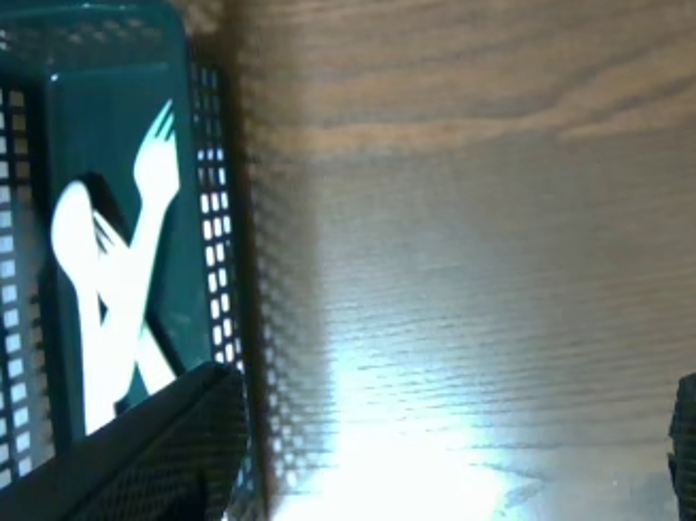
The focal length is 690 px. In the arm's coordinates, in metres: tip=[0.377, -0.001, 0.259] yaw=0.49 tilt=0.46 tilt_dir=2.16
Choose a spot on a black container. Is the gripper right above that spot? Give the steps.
Black container: at (41, 69)
Where the gripper would land: (478, 250)
Offset right in the image ≈ -0.228 m
Offset up in the image ≈ 0.092 m
Image right, in the arm's axes = (cos(yaw), sin(yaw)) = (cos(0.49), sin(0.49)) = (0.882, 0.471)
Image up, in the arm's axes = (-sin(yaw), cos(yaw)) = (-0.471, 0.882)
Move = offset right × image right + offset up × image up = -0.228 × (0.882, 0.471) + 0.092 × (-0.471, 0.882) = (-0.244, -0.026) m
New position = tip + move = (0.377, -0.001) + (-0.244, -0.026) = (0.133, -0.027) m
Length of the move = √((-0.244)² + (-0.026)²) = 0.245 m
Lined up (within 0.02 m)? 0.245 ≥ 0.02, so no
